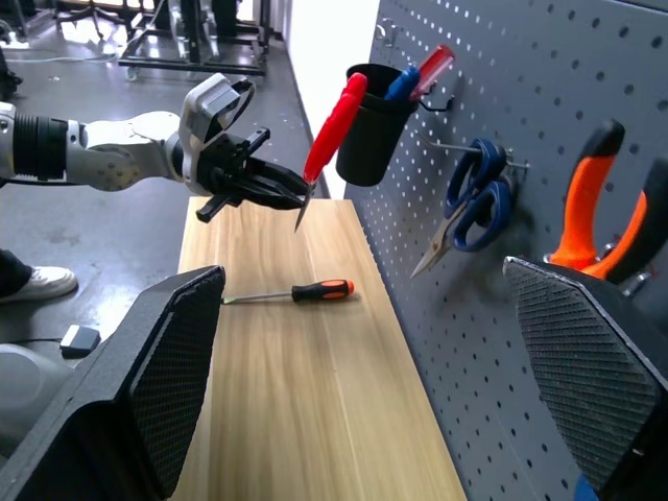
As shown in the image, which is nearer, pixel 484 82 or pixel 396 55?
pixel 484 82

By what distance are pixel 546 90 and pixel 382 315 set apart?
1.142 feet

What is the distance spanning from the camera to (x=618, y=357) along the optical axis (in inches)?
2.56

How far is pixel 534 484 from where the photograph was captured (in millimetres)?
302

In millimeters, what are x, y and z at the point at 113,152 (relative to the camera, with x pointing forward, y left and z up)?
(421, 223, 101)

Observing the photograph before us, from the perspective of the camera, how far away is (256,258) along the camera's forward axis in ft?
1.99

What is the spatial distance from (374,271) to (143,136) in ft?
1.19

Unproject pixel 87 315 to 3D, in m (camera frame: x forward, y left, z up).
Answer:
(1.283, 0.762, -0.205)

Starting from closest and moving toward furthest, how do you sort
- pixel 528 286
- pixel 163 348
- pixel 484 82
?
pixel 163 348, pixel 528 286, pixel 484 82

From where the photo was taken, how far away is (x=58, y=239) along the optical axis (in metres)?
1.52

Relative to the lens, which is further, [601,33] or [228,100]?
[228,100]

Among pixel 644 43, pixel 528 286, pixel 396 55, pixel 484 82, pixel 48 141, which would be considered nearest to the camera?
pixel 528 286

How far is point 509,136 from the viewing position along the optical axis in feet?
1.03

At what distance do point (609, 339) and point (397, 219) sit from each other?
50.4cm

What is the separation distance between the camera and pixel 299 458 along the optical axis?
15.37 inches

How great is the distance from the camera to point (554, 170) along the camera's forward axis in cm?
27.1

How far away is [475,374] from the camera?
1.235 ft

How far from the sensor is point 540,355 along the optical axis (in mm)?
91

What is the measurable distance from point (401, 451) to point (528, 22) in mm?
389

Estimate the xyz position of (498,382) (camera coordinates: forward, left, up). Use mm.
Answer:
(343, -142, -110)

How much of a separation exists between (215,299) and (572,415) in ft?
0.26

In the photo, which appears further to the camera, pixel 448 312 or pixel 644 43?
pixel 448 312

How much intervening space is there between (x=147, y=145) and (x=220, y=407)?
28.2cm
